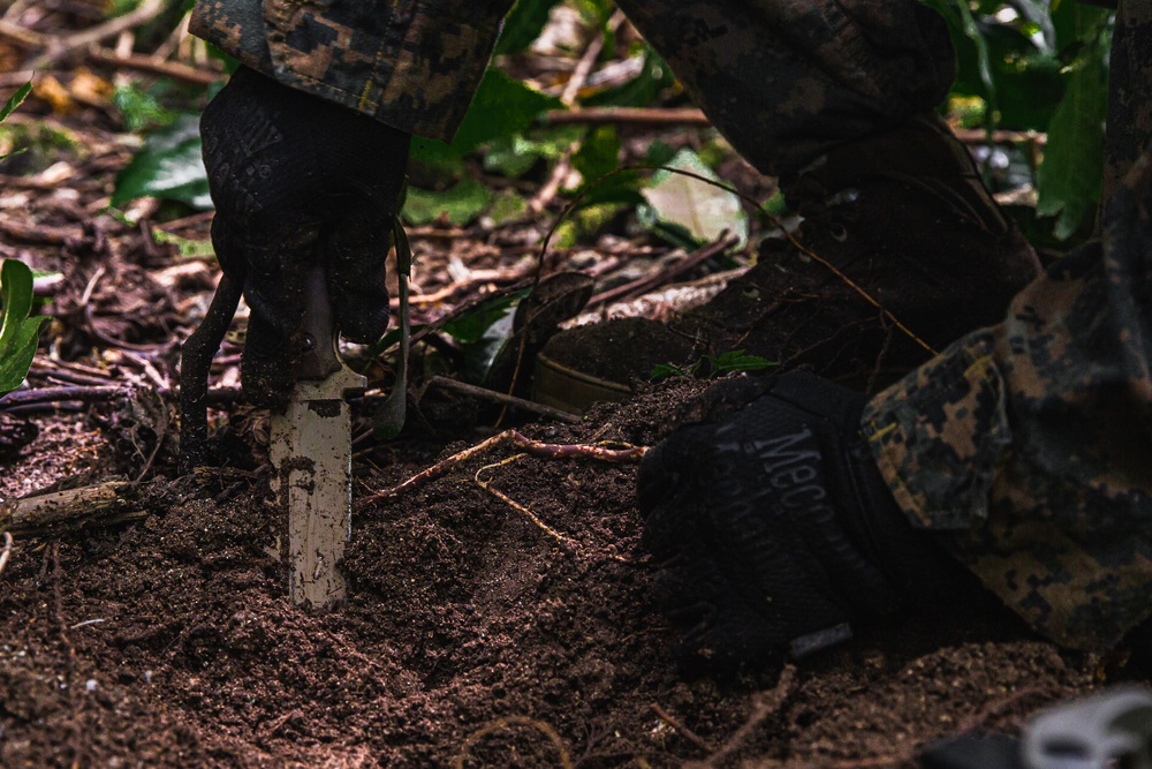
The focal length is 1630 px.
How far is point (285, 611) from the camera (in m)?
0.820
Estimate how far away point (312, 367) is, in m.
0.853
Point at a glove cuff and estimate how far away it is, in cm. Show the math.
Pixel: (871, 503)
Edge pixels: (804, 374), (922, 604)
Apparent size = √((922 - 804)² + (604 - 374)²) = 259 px
True size ≈ 12.0 cm
Distance from the camera = focal length × true size / apparent size = 1630 × 12.0 / 259 = 75.5 cm
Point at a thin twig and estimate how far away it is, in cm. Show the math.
Pixel: (752, 203)
Edge pixels: (583, 189), (936, 352)
Apparent size = √((936 - 583)² + (352 - 189)²) = 389 px
True size ≈ 23.2 cm
Distance from the camera = focal length × true size / apparent size = 1630 × 23.2 / 389 = 97.2 cm
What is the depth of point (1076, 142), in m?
1.163
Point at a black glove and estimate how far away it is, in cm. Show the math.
Pixel: (300, 217)
Edge pixels: (281, 406), (293, 90)
Apparent size = √((293 - 281)² + (406 - 90)²) = 316 px
True size ≈ 15.8 cm
Distance from the camera = focal length × true size / apparent size = 1630 × 15.8 / 316 = 81.5 cm
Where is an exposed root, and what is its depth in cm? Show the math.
Pixel: (520, 444)
Edge pixels: (356, 504), (646, 446)
Apparent size = √((646 - 356)² + (504 - 446)²) = 296 px
True size ≈ 16.1 cm
Distance from the camera = focal length × true size / apparent size = 1630 × 16.1 / 296 = 88.7 cm
